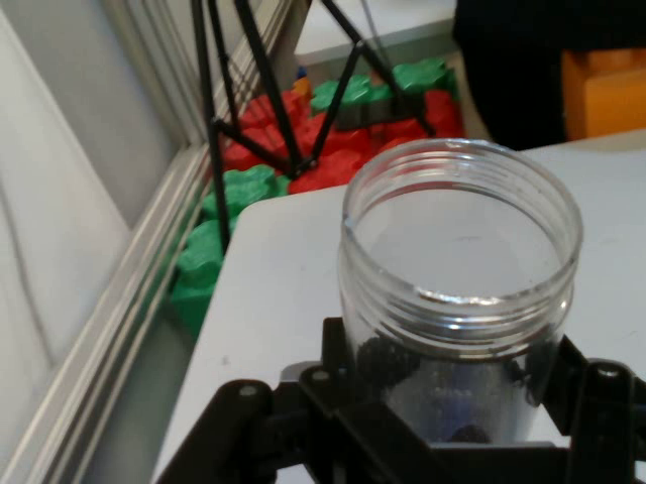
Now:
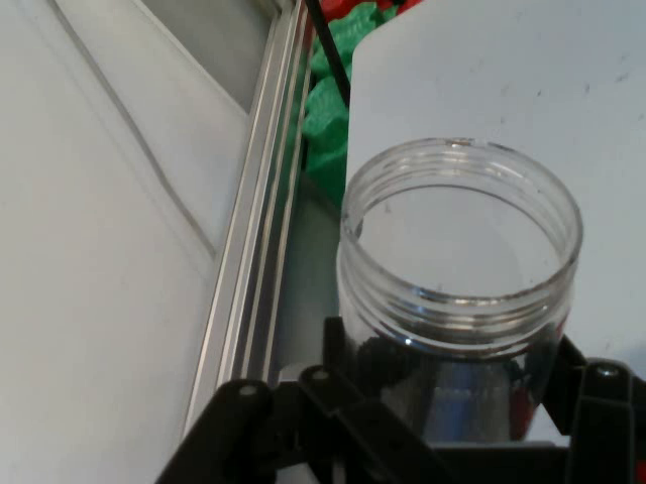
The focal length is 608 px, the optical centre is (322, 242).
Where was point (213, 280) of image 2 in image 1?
[42, 392]
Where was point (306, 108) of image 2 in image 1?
[186, 242]
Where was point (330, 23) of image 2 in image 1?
[228, 172]
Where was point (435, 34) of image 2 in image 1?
[311, 224]
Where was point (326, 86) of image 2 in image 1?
[210, 228]
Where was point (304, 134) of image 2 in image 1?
[177, 266]
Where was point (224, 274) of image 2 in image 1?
[55, 389]
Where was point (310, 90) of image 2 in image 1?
[195, 226]
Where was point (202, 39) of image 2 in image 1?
[108, 154]
